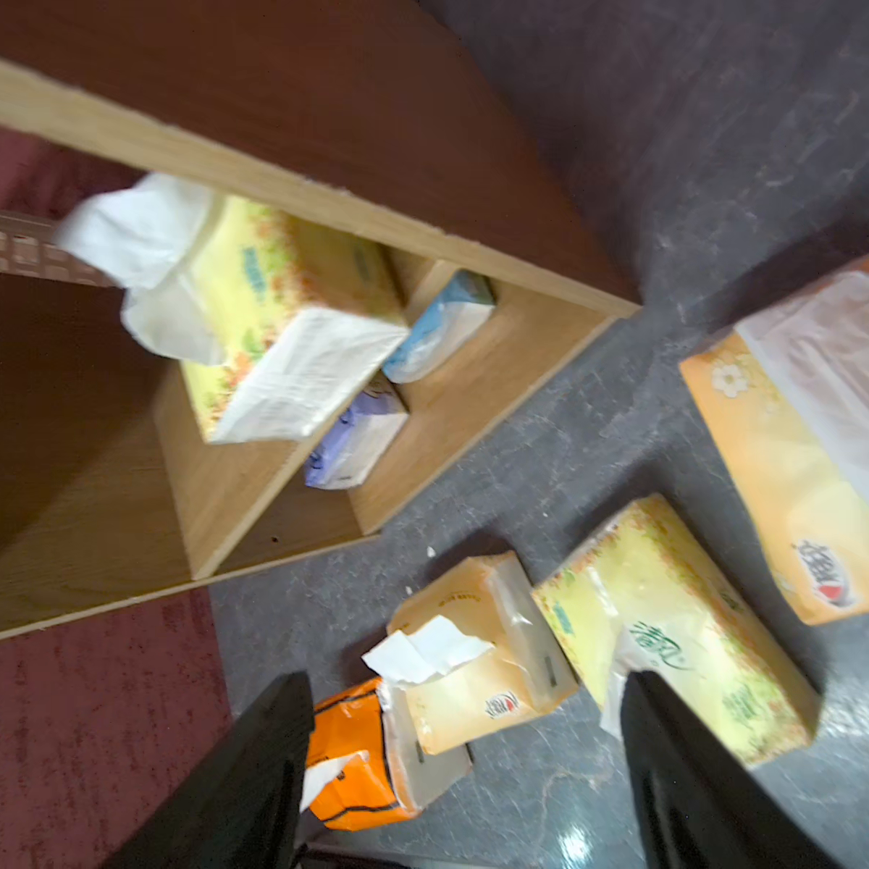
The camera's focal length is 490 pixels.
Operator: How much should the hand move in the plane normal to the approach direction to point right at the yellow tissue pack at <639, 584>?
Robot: The gripper should go 9.2 centimeters to the right and 9.4 centimeters down.
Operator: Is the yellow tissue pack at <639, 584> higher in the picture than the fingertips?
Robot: Yes.
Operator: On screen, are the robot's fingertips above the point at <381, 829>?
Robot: Yes.
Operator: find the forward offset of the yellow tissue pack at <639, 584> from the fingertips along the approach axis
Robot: Approx. 13.1 centimeters.
